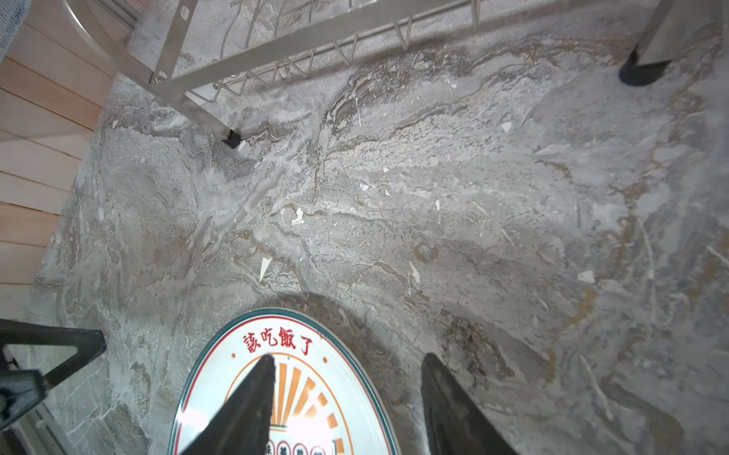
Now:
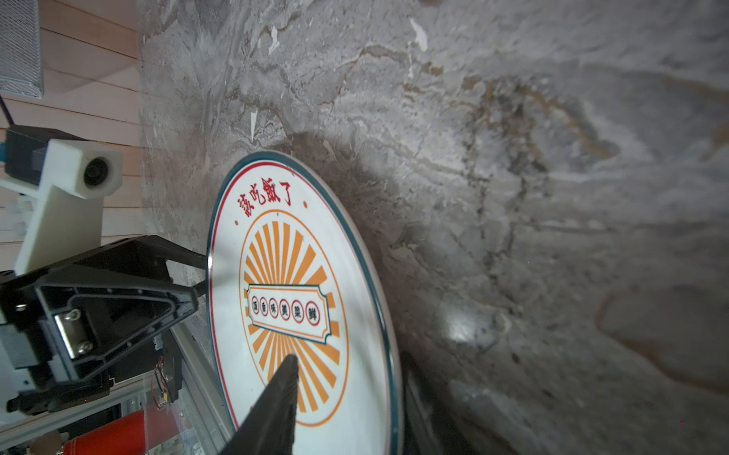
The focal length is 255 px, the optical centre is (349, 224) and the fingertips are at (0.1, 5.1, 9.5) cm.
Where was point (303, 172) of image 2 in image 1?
[331, 338]
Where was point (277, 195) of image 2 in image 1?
[293, 343]
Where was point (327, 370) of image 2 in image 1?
out of view
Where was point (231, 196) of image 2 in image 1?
[237, 332]
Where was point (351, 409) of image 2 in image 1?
out of view
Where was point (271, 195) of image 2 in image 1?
[286, 341]
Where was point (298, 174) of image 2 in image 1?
[326, 338]
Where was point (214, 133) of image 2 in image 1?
[208, 255]
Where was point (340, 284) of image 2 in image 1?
[352, 432]
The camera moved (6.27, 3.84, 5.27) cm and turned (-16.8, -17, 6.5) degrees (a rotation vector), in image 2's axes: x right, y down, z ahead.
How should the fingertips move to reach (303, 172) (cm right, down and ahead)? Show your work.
In image 1: (331, 338)
Lens distortion: small
Without the rotation = (331, 338) rotated by (16.8, 17, -6.5) degrees = (415, 255)
Disparity in x = 415 - 303 = 112 px
Pixels from centre = 415 - 349 = 66 px
Depth = (focal length * move right - pixels from centre * move ahead) / disparity = (255 * 6.27 - 66 * 5.27) / 112 = (1598.85 - 347.82) / 112 = 1251.03 / 112 = 11.2 cm
Right of the camera ≈ -2.0 cm
Down from the camera ≈ -2.1 cm
From the fingertips = (right, down, depth) - fingertips = (-2.0, -2.1, 11.2) - (0.1, 5.1, 9.5) = (-2.1, -7.2, 1.7) cm
Between the fingers? no
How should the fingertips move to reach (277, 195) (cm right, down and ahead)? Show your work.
In image 1: (293, 343)
Lens distortion: small
Without the rotation = (293, 343) rotated by (16.8, 17, -6.5) degrees = (380, 260)
Disparity in x = 380 - 277 = 103 px
Pixels from centre = 380 - 349 = 31 px
Depth = (focal length * move right - pixels from centre * move ahead) / disparity = (255 * 6.27 - 31 * 5.27) / 103 = (1598.85 - 163.37) / 103 = 1435.48 / 103 = 13.9 cm
Right of the camera = (x - centre x) * depth / focal length = (277 - 349) * 13.9 / 255 = -3.9 cm
Down from the camera = (y - centre y) * depth / focal length = (195 - 224) * 13.9 / 255 = -1.6 cm
From the fingertips = (right, down, depth) - fingertips = (-3.9, -1.6, 13.9) - (0.1, 5.1, 9.5) = (-4.0, -6.7, 4.4) cm
Between the fingers? no
